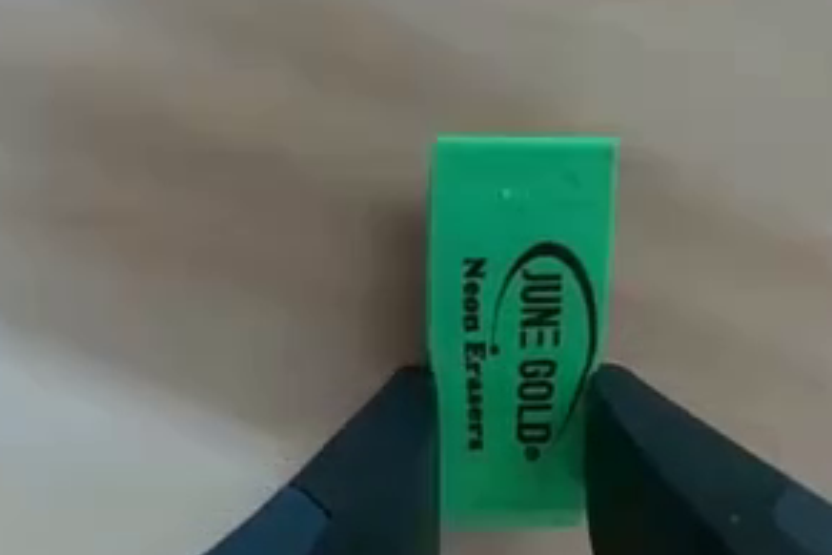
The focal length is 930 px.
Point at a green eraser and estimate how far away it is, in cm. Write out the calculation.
Pixel: (518, 190)
Edge pixels: (523, 138), (523, 524)
Size in pixels = 524 - 138 = 386 px
Actual size ~ 4.4 cm
Depth = focal length * actual size / size in pixels = 930 * 4.4 / 386 = 10.6 cm
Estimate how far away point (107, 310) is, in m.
0.114
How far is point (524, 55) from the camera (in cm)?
10.5
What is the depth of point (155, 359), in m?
0.116
